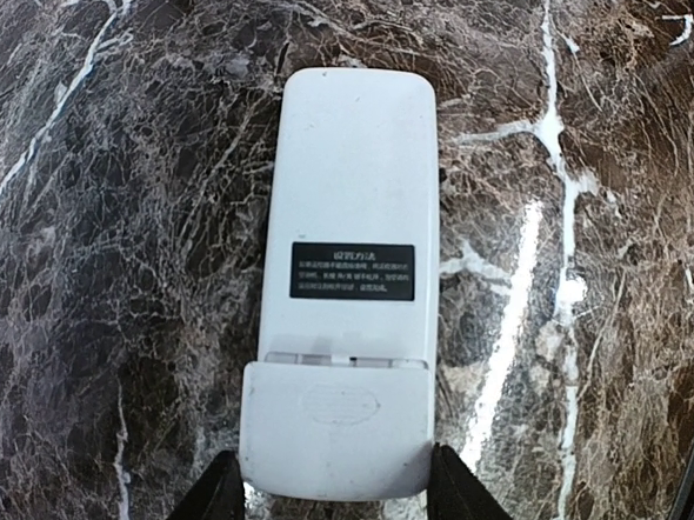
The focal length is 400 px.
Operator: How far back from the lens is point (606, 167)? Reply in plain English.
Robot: The camera sees point (606, 167) at a depth of 14.5 centimeters.
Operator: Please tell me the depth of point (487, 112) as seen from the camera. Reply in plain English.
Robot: The estimated depth of point (487, 112) from the camera is 14.9 centimeters.
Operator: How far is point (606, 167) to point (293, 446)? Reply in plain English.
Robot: Point (606, 167) and point (293, 446) are 15.9 centimeters apart.
